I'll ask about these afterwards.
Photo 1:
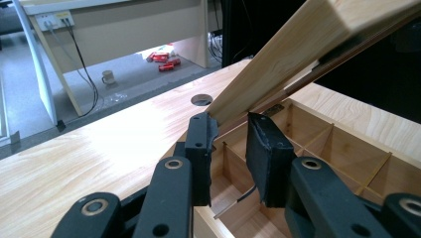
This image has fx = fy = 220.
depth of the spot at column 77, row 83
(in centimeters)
193.0cm.
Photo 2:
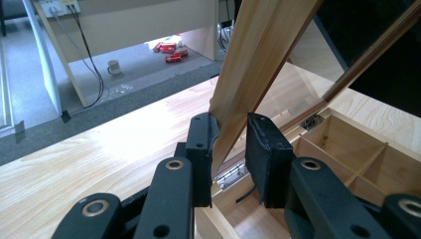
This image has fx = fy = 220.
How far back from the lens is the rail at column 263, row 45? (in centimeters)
7.9cm.
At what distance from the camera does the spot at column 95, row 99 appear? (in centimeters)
157.8cm.
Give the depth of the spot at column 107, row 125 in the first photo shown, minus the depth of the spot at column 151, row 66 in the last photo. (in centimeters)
-157.0cm.
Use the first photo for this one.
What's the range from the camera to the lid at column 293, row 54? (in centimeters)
7.0cm.
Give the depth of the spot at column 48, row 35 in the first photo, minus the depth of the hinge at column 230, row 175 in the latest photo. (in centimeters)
99.6cm.
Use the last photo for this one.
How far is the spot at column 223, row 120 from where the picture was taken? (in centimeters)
11.2cm.
